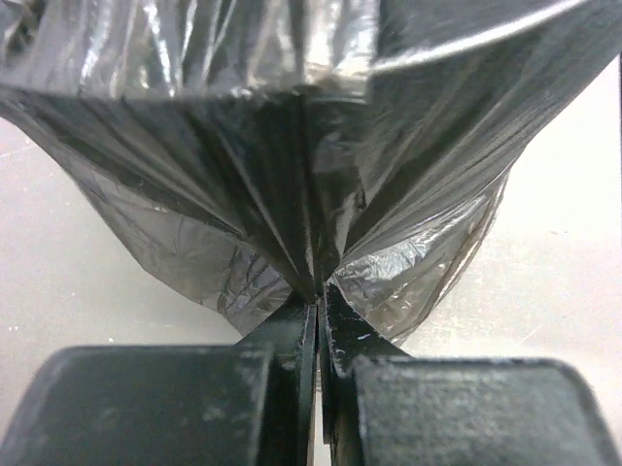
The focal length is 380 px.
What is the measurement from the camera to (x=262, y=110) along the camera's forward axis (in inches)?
2.47

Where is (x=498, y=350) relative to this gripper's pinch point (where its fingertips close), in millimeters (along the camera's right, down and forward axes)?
(130, 65, 121)

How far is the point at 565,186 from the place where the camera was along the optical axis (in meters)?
0.29

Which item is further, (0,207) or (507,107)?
(0,207)

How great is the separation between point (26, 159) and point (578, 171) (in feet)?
1.55

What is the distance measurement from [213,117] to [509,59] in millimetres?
55

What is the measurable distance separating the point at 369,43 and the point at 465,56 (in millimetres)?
17

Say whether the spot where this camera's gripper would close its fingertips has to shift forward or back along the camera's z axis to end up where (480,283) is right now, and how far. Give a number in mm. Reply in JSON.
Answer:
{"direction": "forward", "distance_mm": 133}

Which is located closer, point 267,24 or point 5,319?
point 267,24

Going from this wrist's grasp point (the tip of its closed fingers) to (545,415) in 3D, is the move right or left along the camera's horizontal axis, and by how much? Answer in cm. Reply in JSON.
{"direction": "right", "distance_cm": 1.8}

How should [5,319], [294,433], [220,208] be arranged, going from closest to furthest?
[294,433]
[220,208]
[5,319]

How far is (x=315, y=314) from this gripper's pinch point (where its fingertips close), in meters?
0.05

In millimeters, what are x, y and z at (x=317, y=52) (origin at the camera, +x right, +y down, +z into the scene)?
(0, -30, 63)

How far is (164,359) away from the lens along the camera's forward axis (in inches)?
1.33

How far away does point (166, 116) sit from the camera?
0.07 metres

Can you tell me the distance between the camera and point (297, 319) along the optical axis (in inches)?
3.79

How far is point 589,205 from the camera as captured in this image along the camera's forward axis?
0.29 meters

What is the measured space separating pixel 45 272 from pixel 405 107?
0.35 meters

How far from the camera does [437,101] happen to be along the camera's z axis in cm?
7.0

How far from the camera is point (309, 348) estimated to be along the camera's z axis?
0.08 m

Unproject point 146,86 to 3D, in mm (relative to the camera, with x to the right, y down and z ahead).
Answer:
(-30, -26, 68)

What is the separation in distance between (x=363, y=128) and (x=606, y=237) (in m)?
0.30

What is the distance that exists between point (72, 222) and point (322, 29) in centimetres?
33.5

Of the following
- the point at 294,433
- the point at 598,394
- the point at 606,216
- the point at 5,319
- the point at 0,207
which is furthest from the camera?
the point at 0,207

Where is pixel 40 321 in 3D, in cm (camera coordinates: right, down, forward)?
(-22.5, 7.2, 30.6)

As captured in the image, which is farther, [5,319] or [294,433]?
[5,319]

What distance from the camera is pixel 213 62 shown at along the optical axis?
0.07 metres
